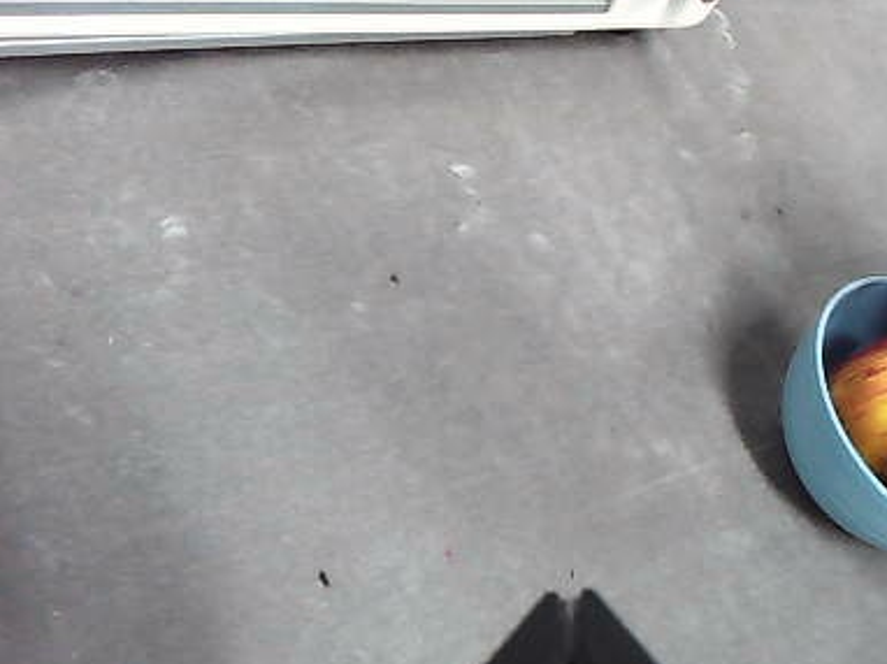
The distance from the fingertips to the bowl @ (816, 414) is 298 mm.
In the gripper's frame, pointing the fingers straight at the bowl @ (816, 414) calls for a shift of 93 mm right and 89 mm down.
